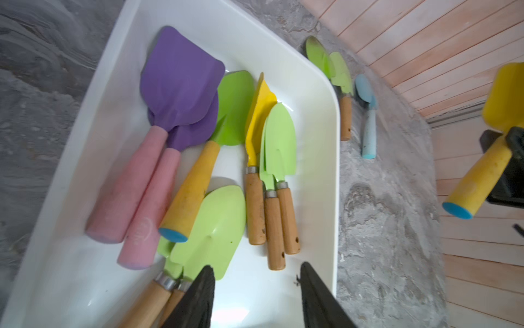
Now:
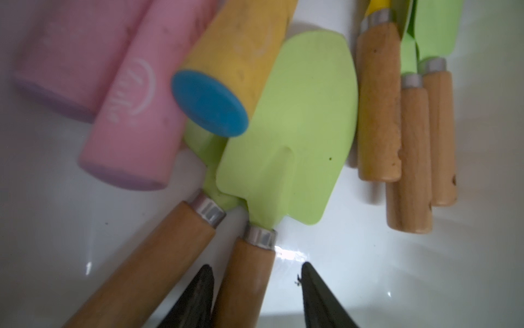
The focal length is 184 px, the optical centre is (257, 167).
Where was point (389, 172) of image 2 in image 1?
[259, 240]
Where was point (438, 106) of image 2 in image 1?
[284, 204]
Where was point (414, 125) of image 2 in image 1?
[272, 216]
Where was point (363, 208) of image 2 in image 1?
[259, 259]
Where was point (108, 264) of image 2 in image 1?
[107, 314]
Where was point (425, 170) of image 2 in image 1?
[278, 237]
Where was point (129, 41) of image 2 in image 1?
[138, 207]
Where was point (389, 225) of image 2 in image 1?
[268, 268]
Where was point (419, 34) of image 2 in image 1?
[272, 173]
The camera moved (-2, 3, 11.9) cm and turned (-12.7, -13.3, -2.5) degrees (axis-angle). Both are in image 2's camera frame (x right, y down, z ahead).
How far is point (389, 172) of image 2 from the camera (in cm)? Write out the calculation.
In image 1: (259, 240)
Lens distortion: small, but non-square pixels can throw off triangulation
Depth ≈ 9.9 cm
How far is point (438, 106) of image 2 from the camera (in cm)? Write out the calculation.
In image 1: (284, 204)
Lens distortion: small
Without the rotation = (284, 204) rotated by (12.7, 13.3, 2.5) degrees = (328, 166)
Shift in x = 328 − 438 = -110 px
Pixels from centre = 328 − 257 = 71 px
Depth = (focal length × move right − pixels from centre × move ahead) ÷ shift = (184 × (-2) − 71 × 11.9) ÷ (-110) = (-368 − 844.9) ÷ (-110) = -1212.9 ÷ (-110) = 11.0 cm
